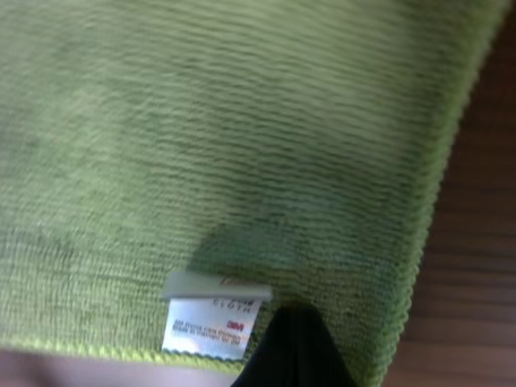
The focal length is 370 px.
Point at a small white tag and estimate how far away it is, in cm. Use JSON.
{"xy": [209, 324], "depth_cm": 8.9}
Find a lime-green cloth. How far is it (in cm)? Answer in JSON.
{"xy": [197, 135], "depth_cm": 8.0}
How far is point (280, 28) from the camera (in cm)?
7.5
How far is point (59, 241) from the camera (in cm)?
8.3
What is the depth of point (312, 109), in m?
0.08
